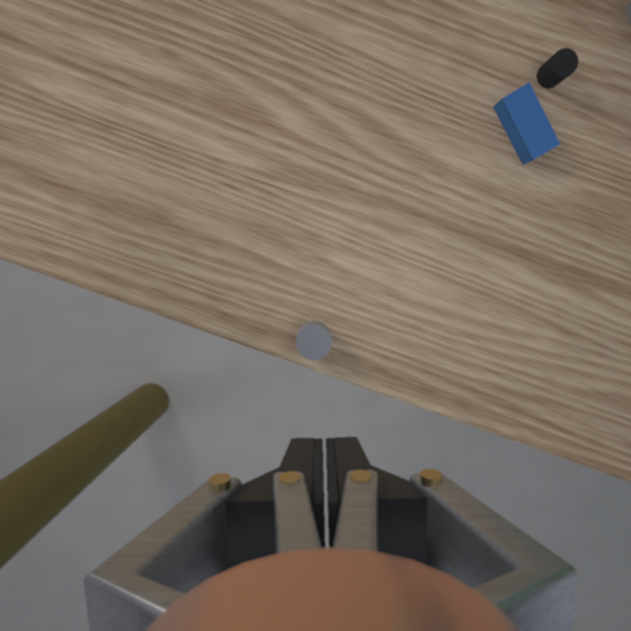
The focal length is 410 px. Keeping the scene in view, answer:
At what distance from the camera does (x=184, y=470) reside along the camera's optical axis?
102.9 cm

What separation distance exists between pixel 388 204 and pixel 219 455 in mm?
915

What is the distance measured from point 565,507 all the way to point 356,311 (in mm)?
1089

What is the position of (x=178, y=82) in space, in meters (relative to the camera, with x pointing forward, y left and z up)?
(0.261, 0.088, 0.150)

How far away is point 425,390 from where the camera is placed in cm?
28.4

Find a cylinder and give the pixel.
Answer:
(313, 340)

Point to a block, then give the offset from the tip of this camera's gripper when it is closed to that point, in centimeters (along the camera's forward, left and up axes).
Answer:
[526,124], offset (13.5, -12.8, 16.2)

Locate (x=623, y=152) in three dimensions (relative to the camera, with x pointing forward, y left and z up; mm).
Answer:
(265, -201, 106)

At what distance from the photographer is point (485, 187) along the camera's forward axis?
268 mm

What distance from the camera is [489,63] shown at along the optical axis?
0.849 ft

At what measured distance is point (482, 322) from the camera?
0.278 metres

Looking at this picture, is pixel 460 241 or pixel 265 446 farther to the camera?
pixel 265 446

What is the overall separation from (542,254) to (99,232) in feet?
0.978

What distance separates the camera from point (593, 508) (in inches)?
40.74

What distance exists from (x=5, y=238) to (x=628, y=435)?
17.80 inches

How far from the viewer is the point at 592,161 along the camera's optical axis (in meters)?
0.266

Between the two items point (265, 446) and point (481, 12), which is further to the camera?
point (265, 446)

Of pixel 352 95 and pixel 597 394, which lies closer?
pixel 352 95

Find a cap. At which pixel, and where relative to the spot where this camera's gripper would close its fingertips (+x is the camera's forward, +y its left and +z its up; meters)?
[557,68], offset (0.128, -0.142, 0.192)

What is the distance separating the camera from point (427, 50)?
0.847ft
